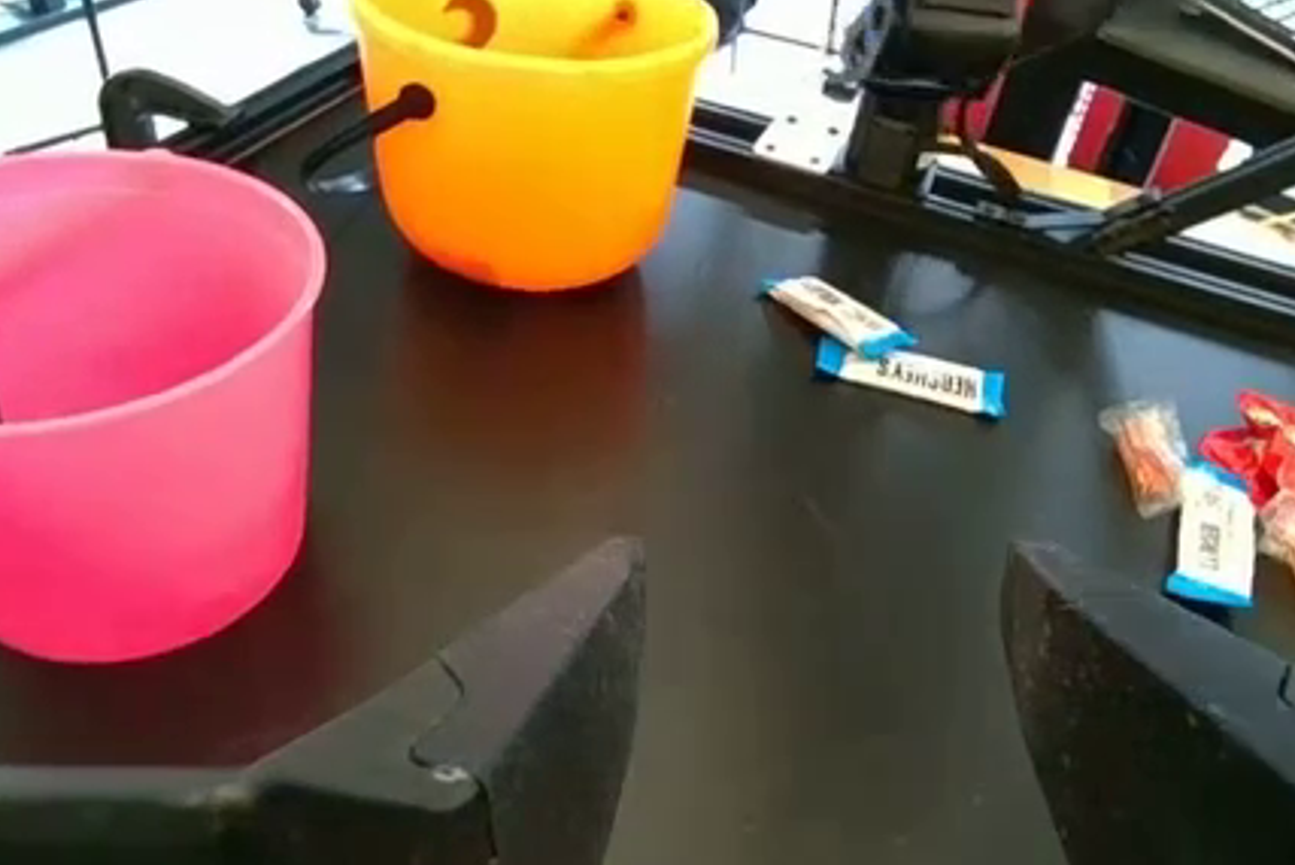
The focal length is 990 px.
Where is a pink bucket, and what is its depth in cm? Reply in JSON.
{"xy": [16, 332], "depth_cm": 34.5}
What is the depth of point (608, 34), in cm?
54.5
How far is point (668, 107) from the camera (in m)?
0.460
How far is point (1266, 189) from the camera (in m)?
0.547
